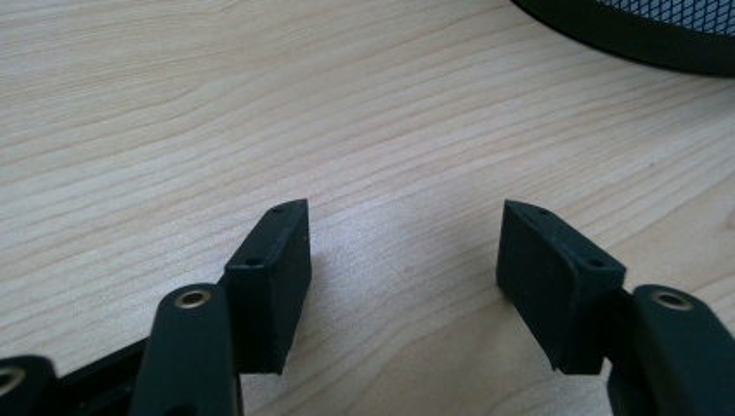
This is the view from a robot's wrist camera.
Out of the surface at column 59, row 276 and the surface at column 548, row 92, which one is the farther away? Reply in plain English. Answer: The surface at column 548, row 92 lies farther out.
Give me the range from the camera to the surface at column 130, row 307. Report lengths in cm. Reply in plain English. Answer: Close to 11.6 centimetres.
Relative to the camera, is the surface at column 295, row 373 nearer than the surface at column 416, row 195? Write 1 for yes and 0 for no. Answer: 1
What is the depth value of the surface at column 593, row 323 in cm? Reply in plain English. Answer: Roughly 7.1 centimetres.
